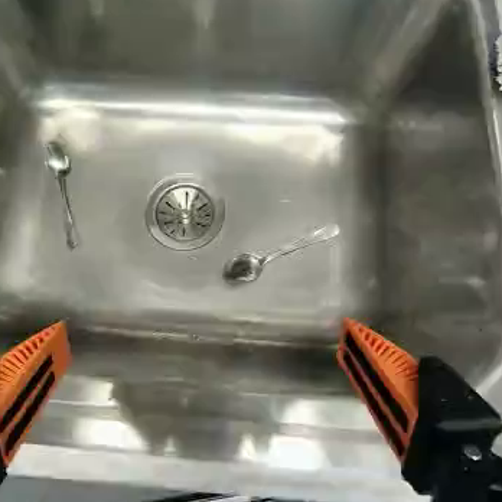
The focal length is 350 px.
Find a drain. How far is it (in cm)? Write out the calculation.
Location: (182, 211)
Opposite edges: (149, 204), (221, 225)
Span in pixels = sqrt((221 - 149)**2 + (225 - 204)**2) = 75 px
True span ~ 10.6 cm
Distance from the camera = focal length * true span / span in pixels = 350 * 10.6 / 75 = 49.5 cm
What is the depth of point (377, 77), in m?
0.426
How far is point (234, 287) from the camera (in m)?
0.453
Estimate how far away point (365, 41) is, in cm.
40.4
